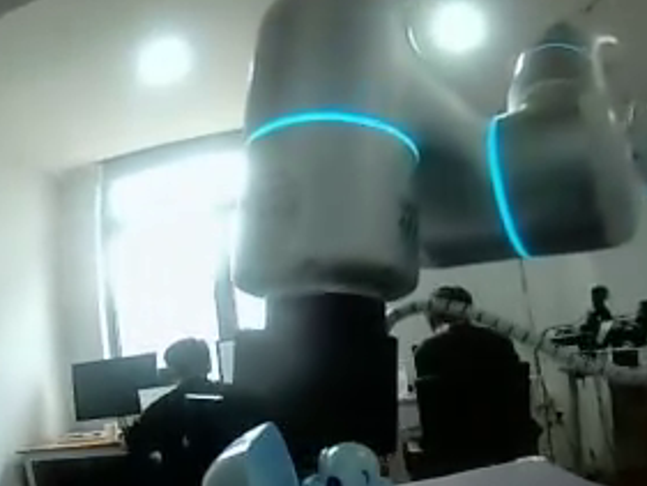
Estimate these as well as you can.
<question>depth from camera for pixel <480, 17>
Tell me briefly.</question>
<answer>Pixel <480, 17> appears at a camera distance of 7 ft.</answer>
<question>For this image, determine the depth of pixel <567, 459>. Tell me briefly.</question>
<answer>The range from the camera to pixel <567, 459> is 7 ft.</answer>
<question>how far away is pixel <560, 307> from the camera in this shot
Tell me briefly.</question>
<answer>Along the camera's viewing axis, pixel <560, 307> is 9 ft out.</answer>
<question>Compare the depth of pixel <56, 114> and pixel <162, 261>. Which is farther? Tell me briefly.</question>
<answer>Of the pair pixel <56, 114> and pixel <162, 261>, the one farther out is pixel <162, 261>.</answer>
